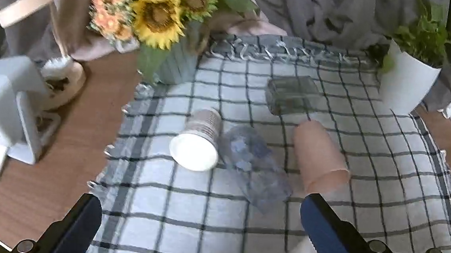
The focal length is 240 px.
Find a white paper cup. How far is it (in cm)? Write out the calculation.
Location: (193, 148)
Edges: (191, 170), (198, 110)
Apparent span = sqrt((198 - 191)**2 + (170 - 110)**2) = 60 px
Actual span ~ 9.8 cm
Distance from the camera = focal length * actual span / apparent span = 240 * 9.8 / 60 = 39.2 cm
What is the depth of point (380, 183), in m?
0.336
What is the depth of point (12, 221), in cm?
33.1
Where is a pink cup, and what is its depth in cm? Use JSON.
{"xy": [325, 172], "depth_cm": 29.2}
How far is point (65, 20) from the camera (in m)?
0.596
